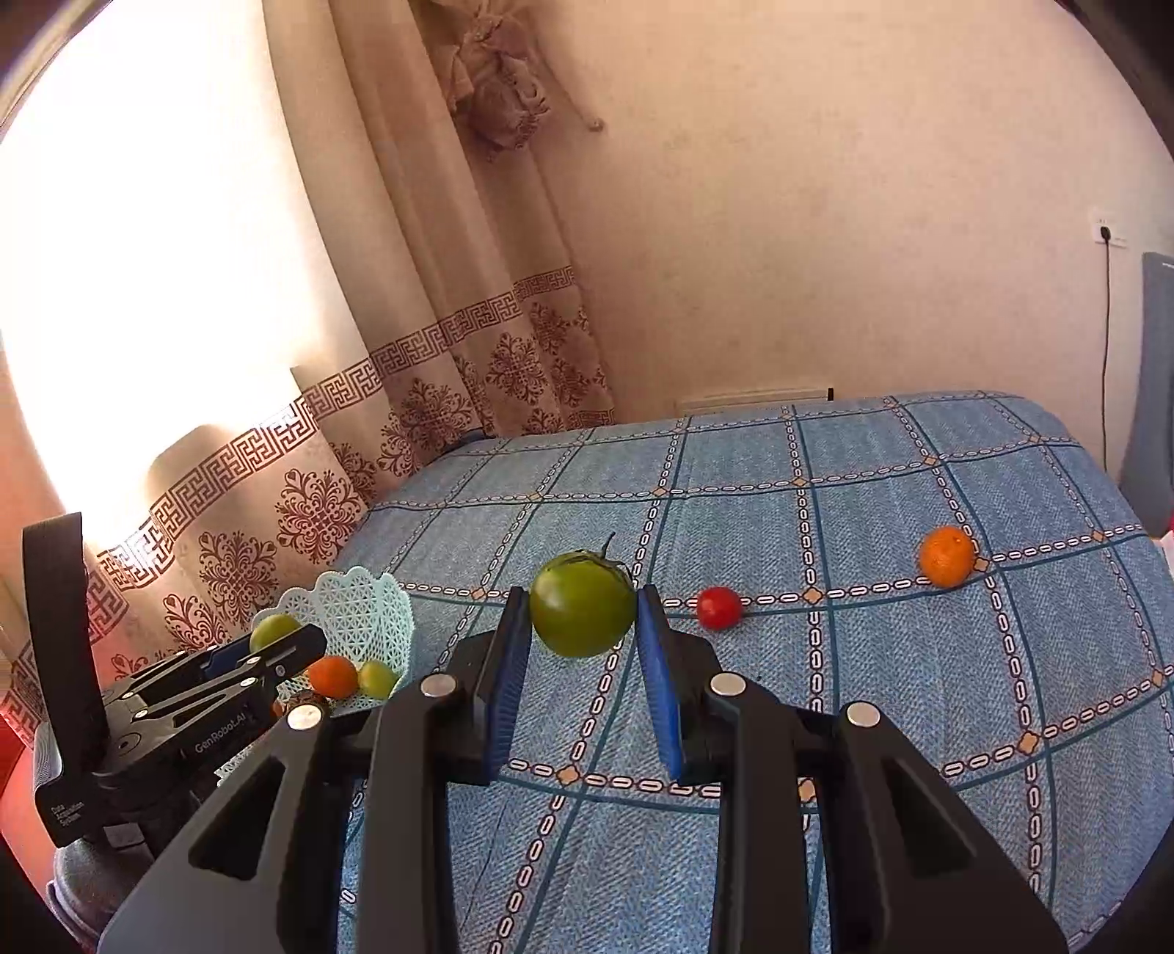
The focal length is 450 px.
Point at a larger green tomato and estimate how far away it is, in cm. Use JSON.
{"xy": [580, 597], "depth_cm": 11.4}
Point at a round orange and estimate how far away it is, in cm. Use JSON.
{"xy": [332, 677], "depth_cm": 27.0}
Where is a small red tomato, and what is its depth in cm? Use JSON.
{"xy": [719, 607], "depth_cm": 25.8}
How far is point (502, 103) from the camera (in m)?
0.674
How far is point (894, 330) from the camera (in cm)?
83.6
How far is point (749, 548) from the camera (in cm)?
30.9
